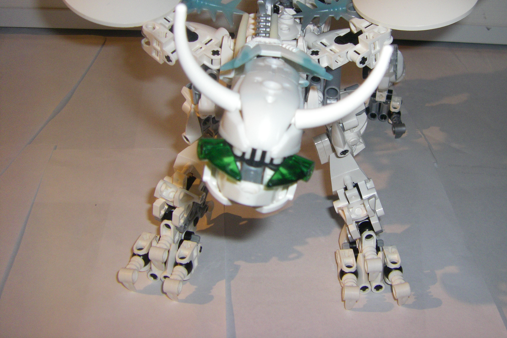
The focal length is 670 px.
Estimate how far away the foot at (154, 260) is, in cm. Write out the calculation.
Opposite edges: (170, 221), (131, 290)
True size: about 4.4 cm
Size in the image = sqrt((170 - 131)^2 + (290 - 221)^2) = 79 px
Depth = focal length * true size / size in the image = 670 * 4.4 / 79 = 37.3 cm
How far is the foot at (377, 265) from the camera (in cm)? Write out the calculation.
Opposite edges: (346, 226), (346, 309)
True size: about 4.6 cm
Size in the image = 309 - 226 = 83 px
Depth = focal length * true size / size in the image = 670 * 4.6 / 83 = 37.1 cm
